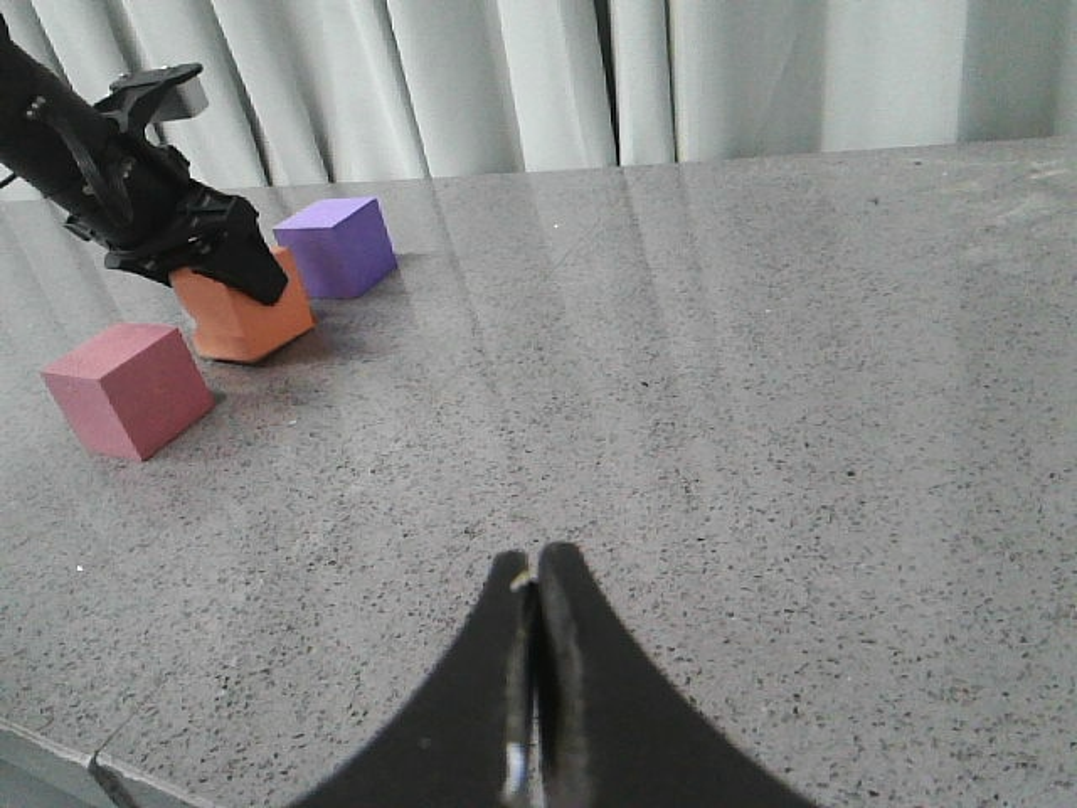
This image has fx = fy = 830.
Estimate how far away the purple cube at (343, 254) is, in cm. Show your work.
True size ~ 8.0 cm
Opposite edges: (318, 203), (362, 292)
Size in the image = sqrt((362 - 318)**2 + (292 - 203)**2) = 99 px
Depth = focal length * true size / size in the image = 830 * 8.0 / 99 = 67.1 cm
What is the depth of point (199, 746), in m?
0.31
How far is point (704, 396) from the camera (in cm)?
42.8
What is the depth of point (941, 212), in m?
0.55
